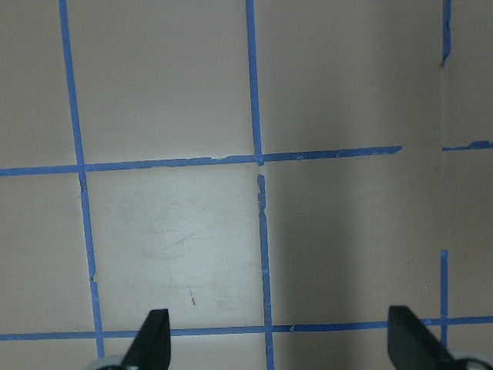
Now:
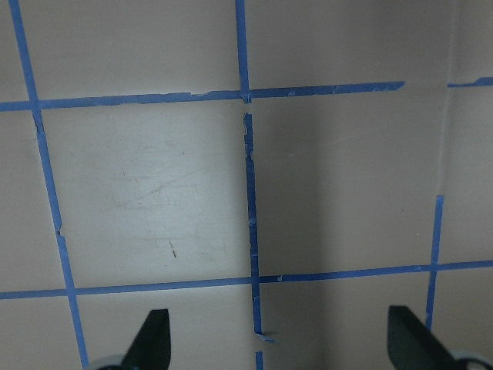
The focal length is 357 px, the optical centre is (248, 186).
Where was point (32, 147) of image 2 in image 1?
[76, 203]
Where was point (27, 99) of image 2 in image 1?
[75, 163]
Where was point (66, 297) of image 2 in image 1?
[94, 339]
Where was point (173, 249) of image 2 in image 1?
[192, 297]
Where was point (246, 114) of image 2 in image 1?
[259, 175]
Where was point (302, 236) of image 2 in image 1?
[312, 287]
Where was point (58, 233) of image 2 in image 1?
[92, 279]
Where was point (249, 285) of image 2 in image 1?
[263, 334]
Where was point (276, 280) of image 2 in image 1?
[289, 329]
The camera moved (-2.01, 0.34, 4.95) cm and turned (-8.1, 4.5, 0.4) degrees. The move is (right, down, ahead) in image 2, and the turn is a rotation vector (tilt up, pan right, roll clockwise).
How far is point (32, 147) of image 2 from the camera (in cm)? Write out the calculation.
Same point in image 1: (76, 203)
Lens distortion: small
Without the rotation = (76, 203) rotated by (8.1, -4.5, -0.4) degrees = (39, 153)
Disparity in x = 39 - 32 = 7 px, too small to triangulate
Depth by eye ~ 41.7 cm
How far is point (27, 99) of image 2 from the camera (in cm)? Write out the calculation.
Same point in image 1: (75, 163)
Lens distortion: small
Without the rotation = (75, 163) rotated by (8.1, -4.5, -0.4) degrees = (35, 111)
Disparity in y = 111 - 99 = 12 px
Pixels from centre = 111 - 186 = -75 px
Depth = (focal length * move down - pixels from centre * move ahead) / disparity = (357 * 0.34 - (-75) * 4.95) / 12 = (121.38 - (-371.25)) / 12 = 492.63 / 12 = 41.1 cm
